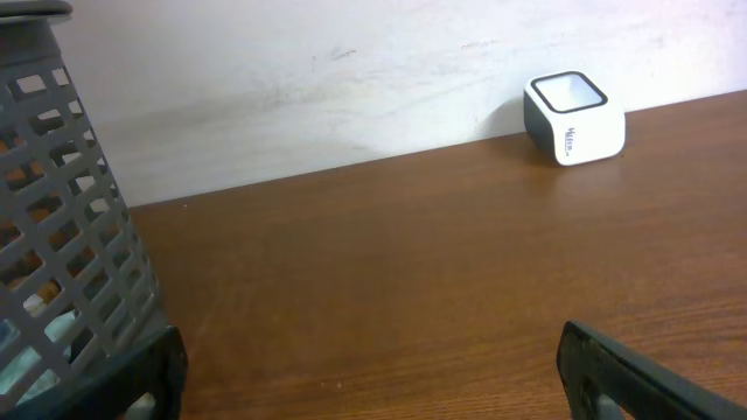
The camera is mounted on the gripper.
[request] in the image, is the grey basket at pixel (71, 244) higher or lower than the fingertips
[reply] The grey basket at pixel (71, 244) is higher in the image.
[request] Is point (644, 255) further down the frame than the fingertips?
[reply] No.
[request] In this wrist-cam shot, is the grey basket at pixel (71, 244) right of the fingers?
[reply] No.
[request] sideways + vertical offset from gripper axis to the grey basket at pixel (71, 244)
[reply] You'd move 0.204 metres left and 0.060 metres down.
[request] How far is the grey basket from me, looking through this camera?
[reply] It's roughly 0.253 metres from the lens.
